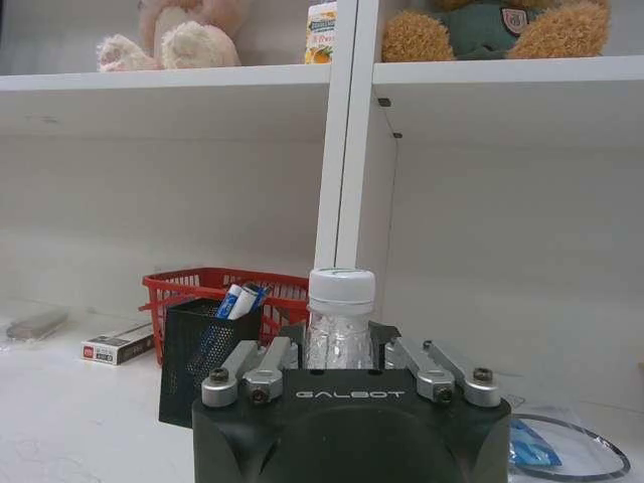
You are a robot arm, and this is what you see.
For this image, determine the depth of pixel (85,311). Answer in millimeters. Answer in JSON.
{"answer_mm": 730}
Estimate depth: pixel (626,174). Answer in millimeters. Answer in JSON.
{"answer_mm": 489}
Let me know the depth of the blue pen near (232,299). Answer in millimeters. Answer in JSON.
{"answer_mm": 408}
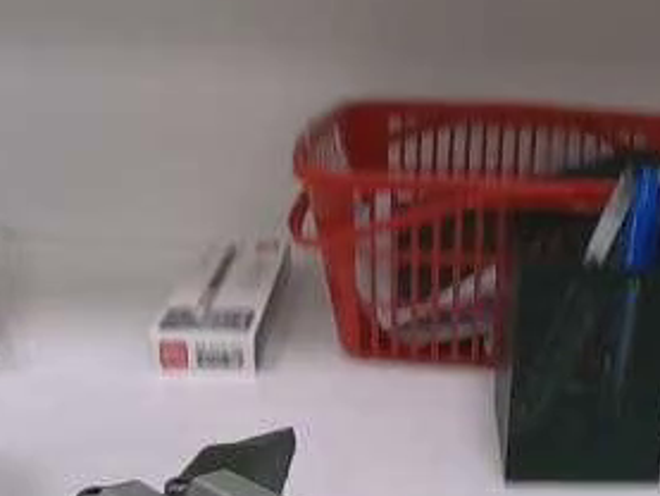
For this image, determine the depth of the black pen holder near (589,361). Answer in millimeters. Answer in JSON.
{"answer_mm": 393}
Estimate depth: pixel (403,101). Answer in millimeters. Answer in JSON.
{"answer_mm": 622}
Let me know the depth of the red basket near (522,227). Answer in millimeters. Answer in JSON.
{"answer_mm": 432}
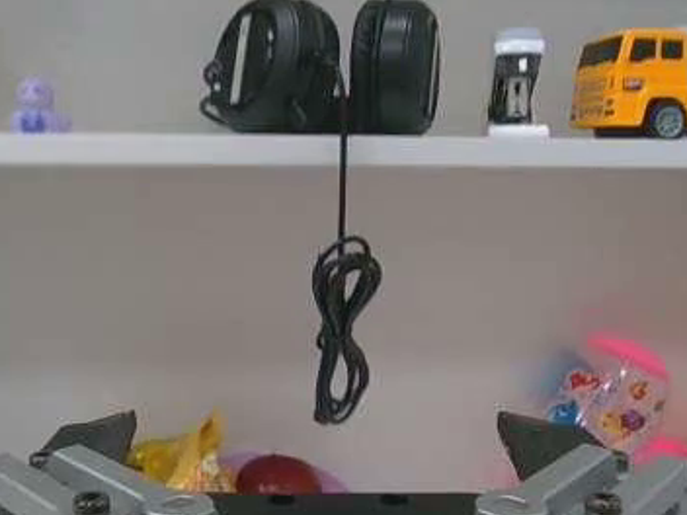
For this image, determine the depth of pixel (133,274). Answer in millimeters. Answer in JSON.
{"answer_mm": 691}
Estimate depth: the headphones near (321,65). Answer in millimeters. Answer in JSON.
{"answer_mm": 481}
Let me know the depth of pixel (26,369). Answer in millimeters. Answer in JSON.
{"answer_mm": 682}
